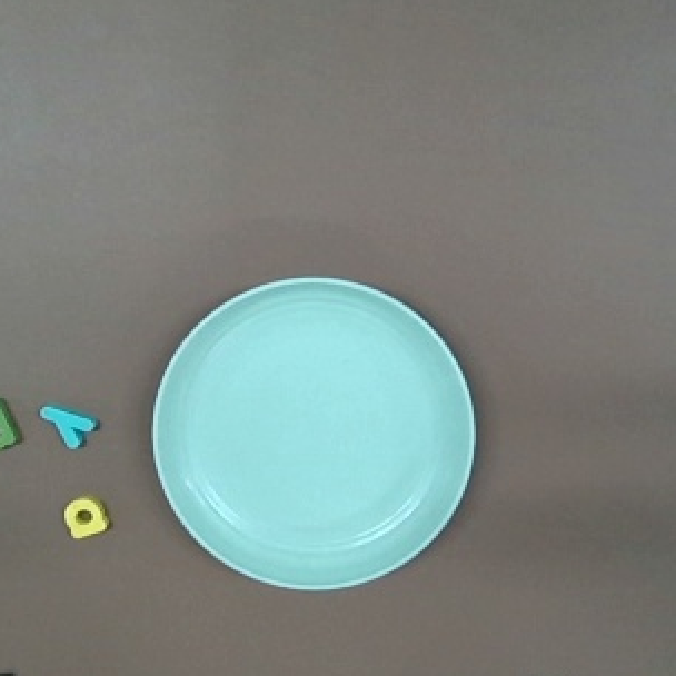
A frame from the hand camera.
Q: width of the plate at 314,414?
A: 7.8 inches
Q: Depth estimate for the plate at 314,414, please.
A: 21.6 inches
